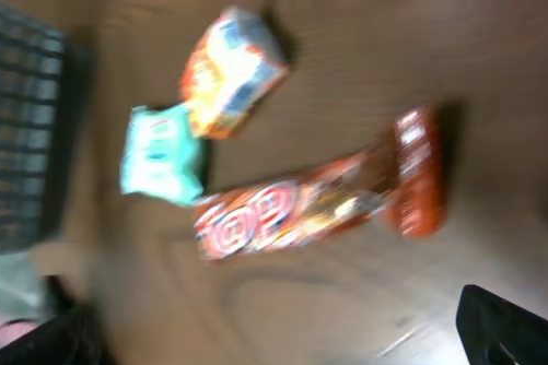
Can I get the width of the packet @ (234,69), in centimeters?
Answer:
5.3 centimeters
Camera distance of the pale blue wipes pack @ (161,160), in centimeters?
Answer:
27.8 centimeters
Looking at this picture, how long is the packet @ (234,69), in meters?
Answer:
0.076 meters
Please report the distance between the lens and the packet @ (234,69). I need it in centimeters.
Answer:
20.9 centimeters
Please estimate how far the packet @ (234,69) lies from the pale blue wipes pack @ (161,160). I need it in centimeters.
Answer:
10.5 centimeters
